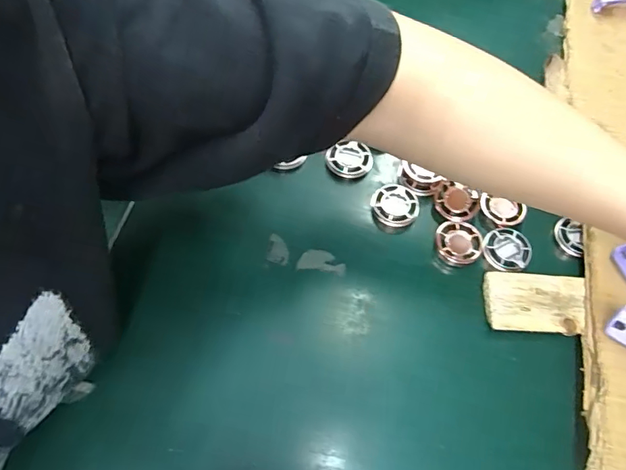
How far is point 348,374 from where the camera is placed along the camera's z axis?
0.328 metres

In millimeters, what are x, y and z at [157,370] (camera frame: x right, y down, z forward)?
(-107, 94, 323)

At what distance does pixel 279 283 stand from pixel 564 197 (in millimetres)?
209

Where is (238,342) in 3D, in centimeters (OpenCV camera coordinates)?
(-5.4, 7.9, 33.7)

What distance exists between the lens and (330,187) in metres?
0.407

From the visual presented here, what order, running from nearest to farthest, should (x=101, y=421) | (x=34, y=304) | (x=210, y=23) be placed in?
(x=210, y=23), (x=34, y=304), (x=101, y=421)

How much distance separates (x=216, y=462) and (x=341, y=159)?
0.850ft

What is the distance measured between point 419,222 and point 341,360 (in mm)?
140

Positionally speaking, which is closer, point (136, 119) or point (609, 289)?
point (136, 119)

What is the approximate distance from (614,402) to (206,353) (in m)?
0.287

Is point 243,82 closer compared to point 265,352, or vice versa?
point 243,82

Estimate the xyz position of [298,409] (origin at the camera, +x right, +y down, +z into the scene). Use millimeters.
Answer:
(-10, 123, 318)

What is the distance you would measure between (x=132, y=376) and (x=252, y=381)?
0.264 ft

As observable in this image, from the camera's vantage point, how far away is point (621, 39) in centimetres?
50.8

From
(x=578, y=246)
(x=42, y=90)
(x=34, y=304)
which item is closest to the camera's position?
(x=42, y=90)

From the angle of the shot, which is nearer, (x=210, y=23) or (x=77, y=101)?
(x=77, y=101)

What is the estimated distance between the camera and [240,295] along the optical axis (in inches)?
13.76

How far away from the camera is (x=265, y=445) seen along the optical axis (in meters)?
0.306

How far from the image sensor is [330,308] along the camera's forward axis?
349 millimetres

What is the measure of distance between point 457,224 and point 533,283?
76mm

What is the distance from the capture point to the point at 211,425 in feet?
1.019

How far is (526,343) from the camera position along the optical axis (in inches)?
13.09

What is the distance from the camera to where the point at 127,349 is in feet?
1.073
